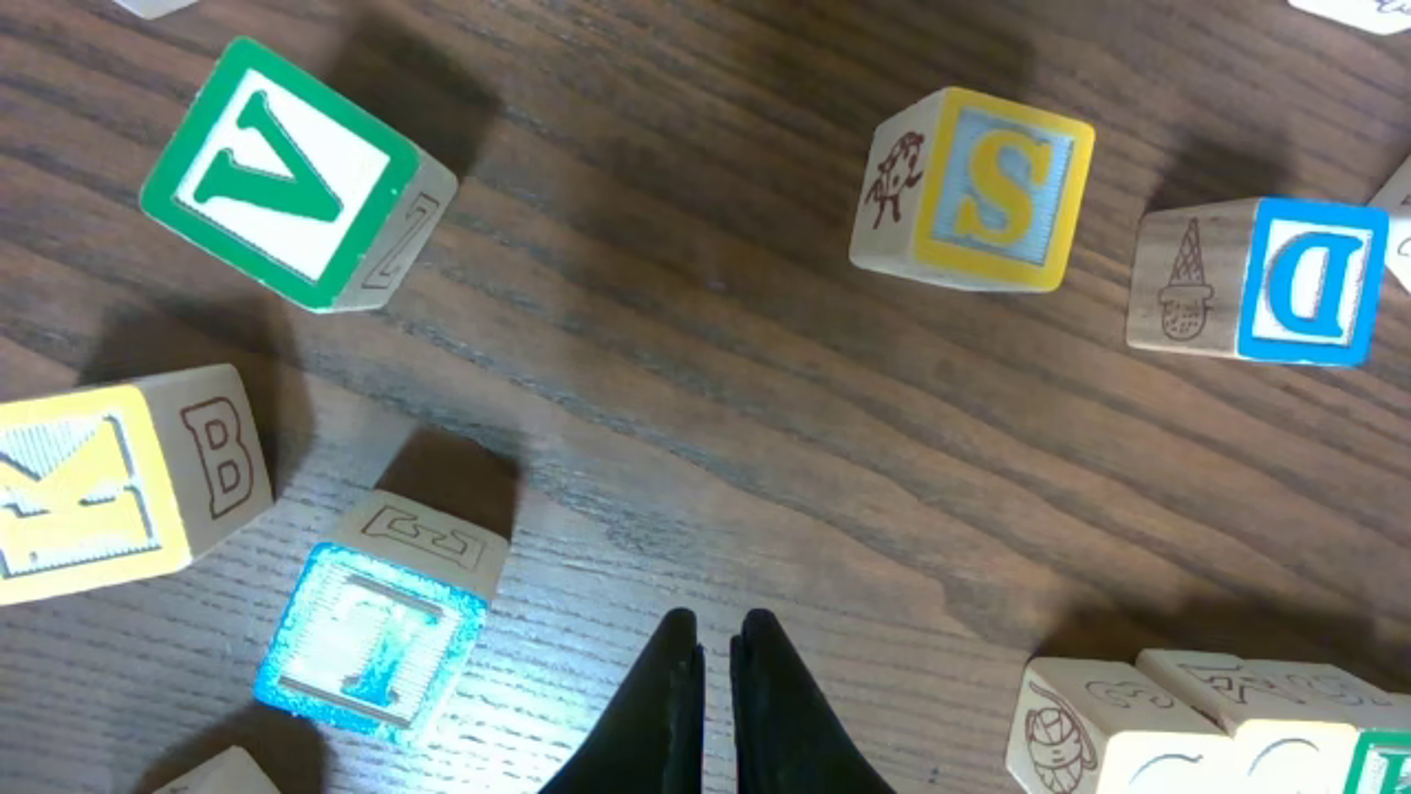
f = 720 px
To put the blue-lettered cube @ (393,592) at the image centre by turning the camera, should the camera turn right or left?
left
Within the frame, could more equal-width items be lined up side by side to the right of the blue-lettered cube @ (393,592) than to its left?
yes
To blur out the yellow-topped cube @ (977,164) for privacy, which half of the image should I blur, right or left?
right
If this photo were mirrored side-to-side, on which side of centre would the yellow-topped cube @ (977,164) be: right or left?
left
